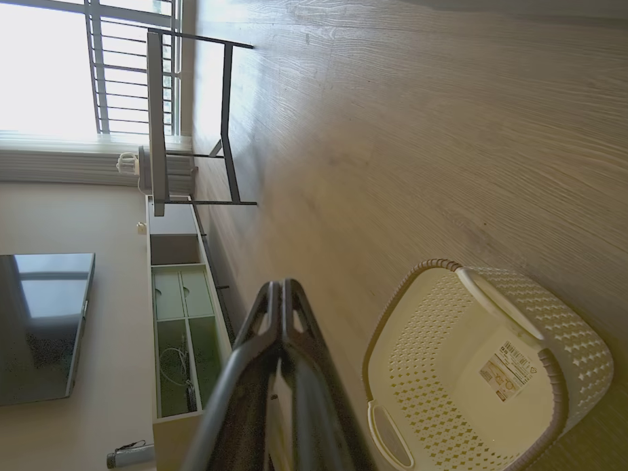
depth reading for point x=28, y=178 (metres) = 3.11
depth reading for point x=119, y=273 (metres) = 2.36
depth reading for point x=283, y=142 (metres) = 1.28
depth reading for point x=185, y=249 (metres) = 2.25
depth reading for point x=125, y=151 (metres) = 3.35
